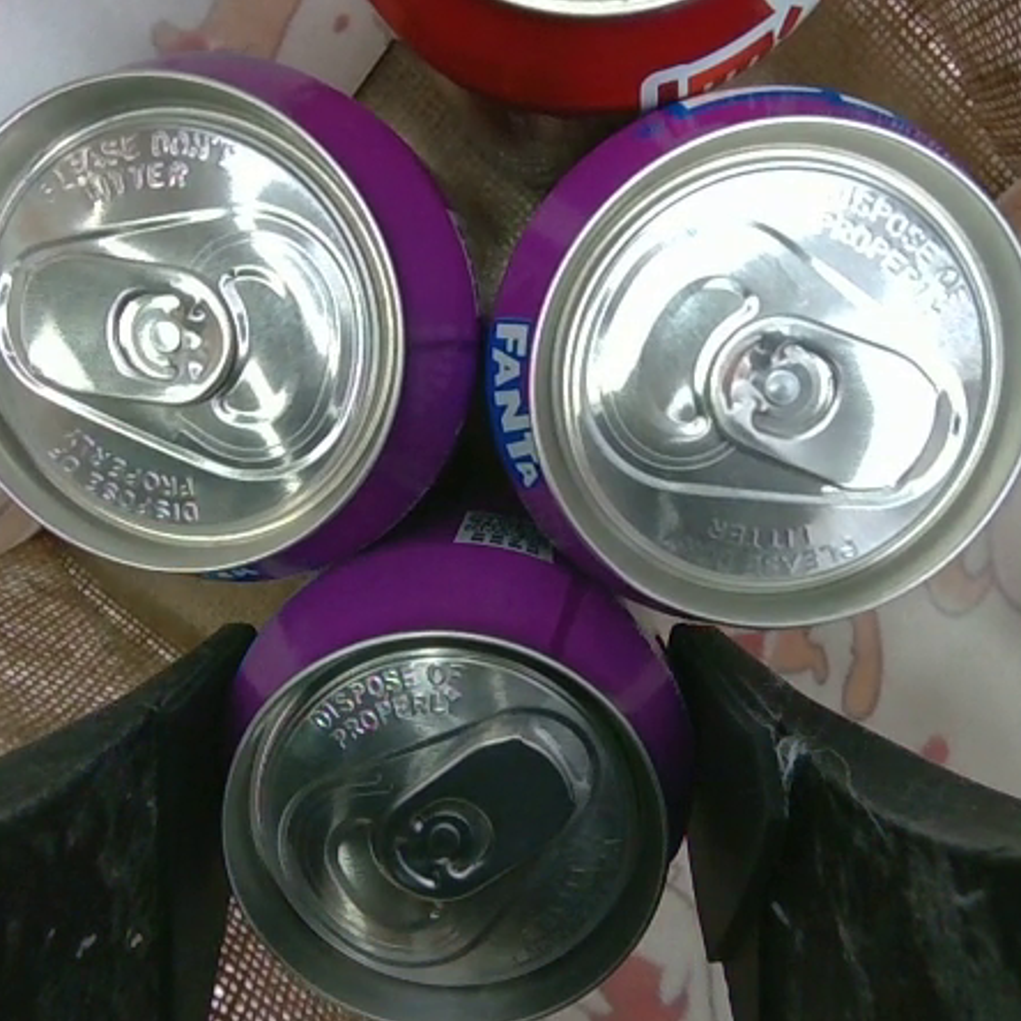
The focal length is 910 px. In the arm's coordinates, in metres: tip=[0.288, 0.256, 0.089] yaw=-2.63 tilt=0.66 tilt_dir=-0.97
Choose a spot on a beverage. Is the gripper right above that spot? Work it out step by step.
Beverage: at (449, 838)
Spot straight below the gripper: (466, 639)
Error right in the image: about 0.002 m
Error up in the image: about -0.008 m
Image right, in the arm's axes = (cos(yaw), sin(yaw)) = (cos(-2.63), sin(-2.63)) = (-0.872, -0.490)
Image up, in the arm's axes = (-sin(yaw), cos(yaw)) = (0.490, -0.872)
Move = error right * image right + error up * image up = 0.002 * (-0.872, -0.490) + (-0.008) * (0.490, -0.872) = (-0.006, 0.006) m
Goal = tip + move = (0.288, 0.256) + (-0.006, 0.006) = (0.282, 0.262) m
Length of the move = sqrt((-0.006)^2 + 0.006^2) = 0.008 m
Lined up (within 0.02 m)? 0.008 < 0.02, so yes
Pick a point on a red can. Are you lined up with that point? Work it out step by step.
Red can: at (596, 17)
Spot straight below the gripper: (466, 639)
Error right in the image: about 0.018 m
Error up in the image: about 0.081 m
Image right, in the arm's axes = (cos(yaw), sin(yaw)) = (cos(-2.63), sin(-2.63)) = (-0.872, -0.490)
Image up, in the arm's axes = (-sin(yaw), cos(yaw)) = (0.490, -0.872)
Move = error right * image right + error up * image up = 0.018 * (-0.872, -0.490) + 0.081 * (0.490, -0.872) = (0.024, -0.079) m
Goal = tip + move = (0.288, 0.256) + (0.024, -0.079) = (0.312, 0.177) m
Length of the move = sqrt(0.024^2 + (-0.079)^2) = 0.083 m
Lined up (within 0.02 m)? 0.083 >= 0.02, so no
